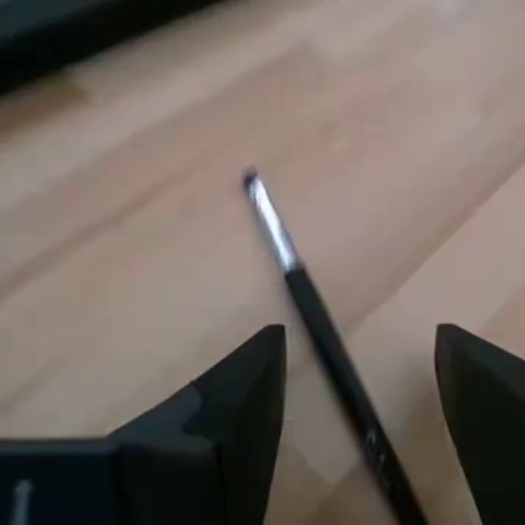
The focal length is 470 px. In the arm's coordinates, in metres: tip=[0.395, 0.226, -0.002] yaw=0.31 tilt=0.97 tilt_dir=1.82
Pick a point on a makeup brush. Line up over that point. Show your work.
Makeup brush: pixel (317, 328)
Going straight down, the gripper lands at: (359, 361)
Error right in the picture ≈ -0.010 m
Error up in the picture ≈ 0.007 m
Picture right, in the arm's axes = (cos(yaw), sin(yaw)) = (cos(0.31), sin(0.31)) = (0.952, 0.305)
Picture up, in the arm's axes = (-sin(yaw), cos(yaw)) = (-0.305, 0.952)
Move = error right * picture right + error up * picture up = -0.010 * (0.952, 0.305) + 0.007 * (-0.305, 0.952) = (-0.012, 0.004) m
Goal = tip + move = (0.395, 0.226) + (-0.012, 0.004) = (0.383, 0.230) m
Distance to move = sqrt((-0.012)^2 + 0.004^2) = 0.013 m
Already lined up (within 0.02 m)? 0.013 < 0.02, so yes
